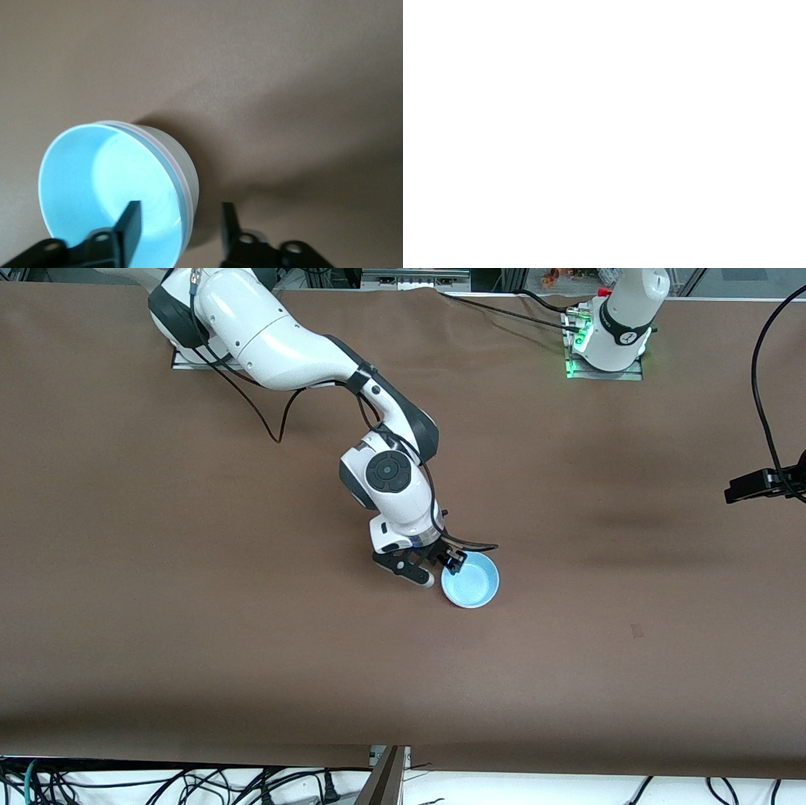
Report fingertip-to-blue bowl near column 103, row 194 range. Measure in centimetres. 10.1
